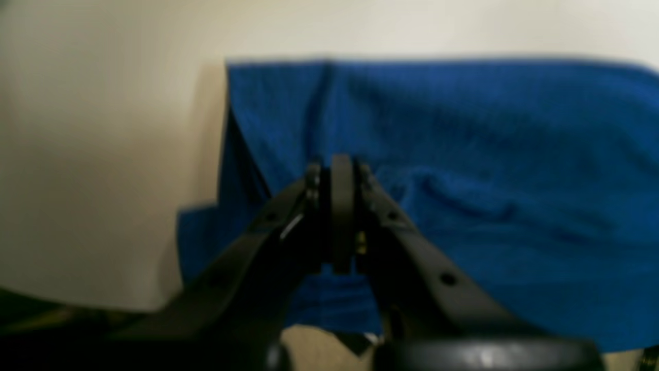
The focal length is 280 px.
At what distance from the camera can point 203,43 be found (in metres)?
0.189

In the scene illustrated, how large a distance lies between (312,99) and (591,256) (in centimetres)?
21.3

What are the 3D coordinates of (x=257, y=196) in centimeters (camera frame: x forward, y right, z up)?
(17.9, -5.0, -0.5)

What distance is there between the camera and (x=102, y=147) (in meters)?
0.184

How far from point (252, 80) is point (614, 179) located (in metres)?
0.252

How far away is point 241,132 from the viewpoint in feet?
0.598

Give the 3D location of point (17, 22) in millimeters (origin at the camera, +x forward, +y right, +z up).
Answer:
(196, -231, 121)

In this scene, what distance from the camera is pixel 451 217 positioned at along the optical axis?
18.5 cm

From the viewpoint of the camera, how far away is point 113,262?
17.6cm

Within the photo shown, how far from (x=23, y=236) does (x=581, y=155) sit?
37.4 centimetres

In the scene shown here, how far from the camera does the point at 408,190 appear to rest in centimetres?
17.6

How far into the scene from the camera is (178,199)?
0.179 meters

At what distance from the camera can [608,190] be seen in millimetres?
185

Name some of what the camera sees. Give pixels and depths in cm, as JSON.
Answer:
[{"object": "blue cloth", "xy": [464, 180], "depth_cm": 18.3}]

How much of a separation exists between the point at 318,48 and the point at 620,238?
0.779 feet
